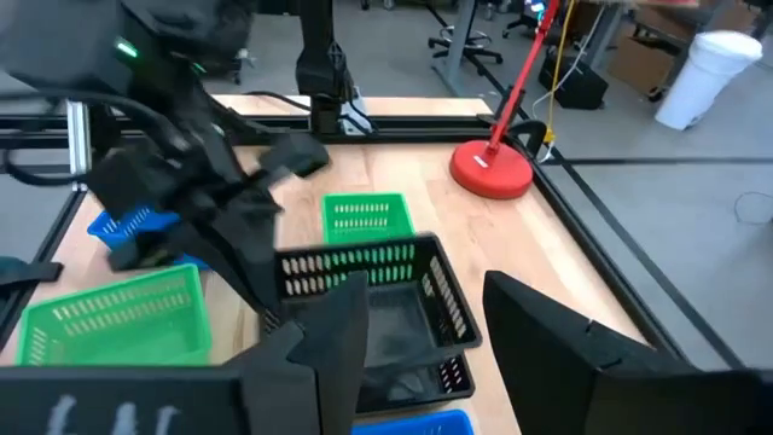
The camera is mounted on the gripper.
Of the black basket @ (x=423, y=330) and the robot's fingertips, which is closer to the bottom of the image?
the black basket @ (x=423, y=330)
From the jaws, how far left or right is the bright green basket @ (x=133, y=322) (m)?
left by 0.287 metres
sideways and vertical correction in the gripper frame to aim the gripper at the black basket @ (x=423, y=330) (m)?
right by 0.027 metres, down by 0.211 metres
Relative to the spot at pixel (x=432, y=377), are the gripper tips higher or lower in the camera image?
higher
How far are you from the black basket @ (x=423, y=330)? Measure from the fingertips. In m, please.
0.340 metres
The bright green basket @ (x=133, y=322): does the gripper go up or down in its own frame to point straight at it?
down
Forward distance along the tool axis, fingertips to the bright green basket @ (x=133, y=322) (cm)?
25.7 centimetres
